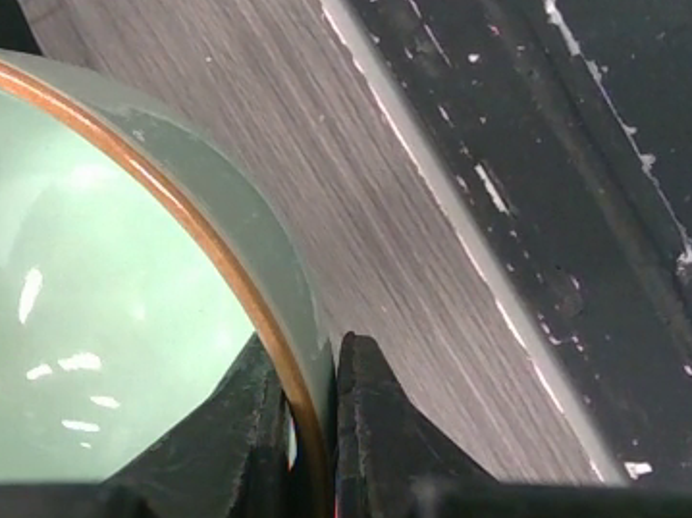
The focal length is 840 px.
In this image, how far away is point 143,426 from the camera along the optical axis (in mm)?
177

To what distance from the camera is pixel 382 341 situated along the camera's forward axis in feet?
1.07

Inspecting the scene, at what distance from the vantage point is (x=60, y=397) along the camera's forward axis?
0.18 metres

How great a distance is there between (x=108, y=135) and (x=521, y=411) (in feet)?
0.75

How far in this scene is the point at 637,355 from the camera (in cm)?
26.5

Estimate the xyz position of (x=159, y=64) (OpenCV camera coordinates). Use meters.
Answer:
(-0.075, -0.077, 0.328)

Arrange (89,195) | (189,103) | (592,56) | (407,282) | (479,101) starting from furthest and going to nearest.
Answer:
(189,103) → (407,282) → (479,101) → (592,56) → (89,195)

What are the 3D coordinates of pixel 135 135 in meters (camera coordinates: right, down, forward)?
(-0.028, -0.017, 0.110)

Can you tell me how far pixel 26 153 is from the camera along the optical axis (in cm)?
15.6

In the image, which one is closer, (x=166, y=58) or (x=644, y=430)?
(x=644, y=430)

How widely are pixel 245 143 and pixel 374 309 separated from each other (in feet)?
0.27

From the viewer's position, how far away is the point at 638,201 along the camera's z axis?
0.24 m

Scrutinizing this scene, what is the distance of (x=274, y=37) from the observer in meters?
0.29

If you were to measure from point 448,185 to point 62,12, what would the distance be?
7.30 inches

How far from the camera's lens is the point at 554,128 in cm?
24.8

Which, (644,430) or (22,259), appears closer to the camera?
(22,259)

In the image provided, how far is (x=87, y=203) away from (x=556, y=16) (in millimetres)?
142

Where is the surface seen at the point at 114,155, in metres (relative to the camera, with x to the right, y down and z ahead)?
(-0.030, -0.014, 0.107)

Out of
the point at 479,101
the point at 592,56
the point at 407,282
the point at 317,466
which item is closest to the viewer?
the point at 317,466

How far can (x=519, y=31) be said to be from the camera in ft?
0.79

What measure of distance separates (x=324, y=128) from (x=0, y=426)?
0.16 meters

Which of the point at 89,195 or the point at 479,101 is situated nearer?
the point at 89,195

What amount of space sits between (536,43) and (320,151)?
0.302 ft
